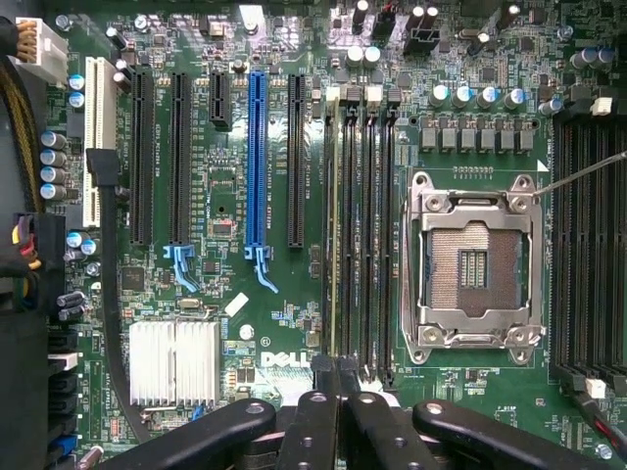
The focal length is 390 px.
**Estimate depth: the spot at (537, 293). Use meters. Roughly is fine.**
0.21 meters

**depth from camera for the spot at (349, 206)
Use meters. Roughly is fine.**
0.21 meters

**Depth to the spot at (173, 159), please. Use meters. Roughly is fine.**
0.20 meters

